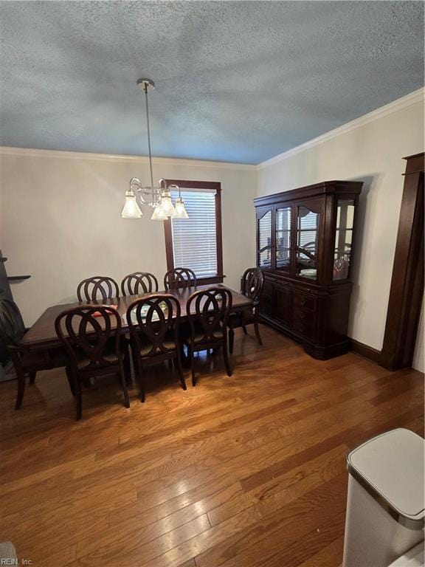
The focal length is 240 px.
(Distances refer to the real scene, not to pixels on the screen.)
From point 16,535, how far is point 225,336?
182 cm

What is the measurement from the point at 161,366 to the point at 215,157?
10.1 feet

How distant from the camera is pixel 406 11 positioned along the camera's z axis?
123cm

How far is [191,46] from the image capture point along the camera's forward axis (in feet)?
4.62

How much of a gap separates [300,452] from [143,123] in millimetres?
3154

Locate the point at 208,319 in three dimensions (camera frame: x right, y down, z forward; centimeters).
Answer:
(-4, 36, 238)

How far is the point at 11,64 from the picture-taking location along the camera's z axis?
150cm

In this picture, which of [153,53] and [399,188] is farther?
[399,188]

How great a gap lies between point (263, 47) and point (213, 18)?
371mm

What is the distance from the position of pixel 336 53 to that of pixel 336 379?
2615 mm

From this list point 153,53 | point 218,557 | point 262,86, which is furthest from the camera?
point 262,86

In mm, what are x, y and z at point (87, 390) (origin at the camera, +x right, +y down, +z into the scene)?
(-1255, 1070, 2373)

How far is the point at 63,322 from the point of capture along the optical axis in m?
2.18

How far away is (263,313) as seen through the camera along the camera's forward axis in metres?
3.74

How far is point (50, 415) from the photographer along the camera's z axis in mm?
2057

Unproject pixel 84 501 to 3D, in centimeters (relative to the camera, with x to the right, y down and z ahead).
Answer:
(-76, 129, 140)

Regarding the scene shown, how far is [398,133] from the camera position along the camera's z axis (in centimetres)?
218

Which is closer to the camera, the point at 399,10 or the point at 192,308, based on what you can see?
the point at 399,10

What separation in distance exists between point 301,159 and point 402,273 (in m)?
2.02

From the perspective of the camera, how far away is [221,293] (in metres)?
2.27

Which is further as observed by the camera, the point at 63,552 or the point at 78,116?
the point at 78,116

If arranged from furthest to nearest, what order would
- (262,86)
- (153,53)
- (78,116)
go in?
(78,116), (262,86), (153,53)

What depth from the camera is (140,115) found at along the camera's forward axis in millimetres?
2201
